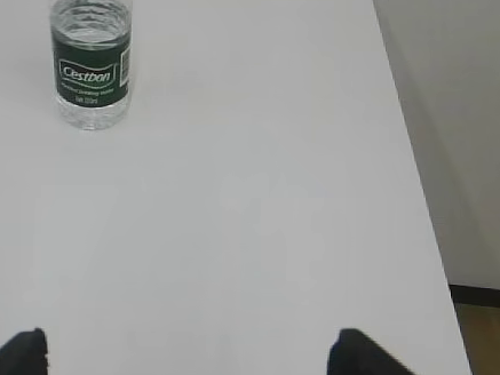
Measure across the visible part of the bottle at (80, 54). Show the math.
Real size ≈ 5.8 cm
Endpoints: (53, 54), (131, 54)
Apparent size = 131 - 53 = 78 px
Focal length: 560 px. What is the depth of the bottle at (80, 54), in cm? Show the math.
Depth = focal length × real size / apparent size = 560 × 5.8 / 78 = 41.6 cm
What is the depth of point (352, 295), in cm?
40.4
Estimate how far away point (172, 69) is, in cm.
53.8
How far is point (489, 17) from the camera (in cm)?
73.4
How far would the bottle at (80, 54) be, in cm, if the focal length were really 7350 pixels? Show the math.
Depth = focal length × real size / apparent size = 7350 × 5.8 / 78 = 546.5 cm
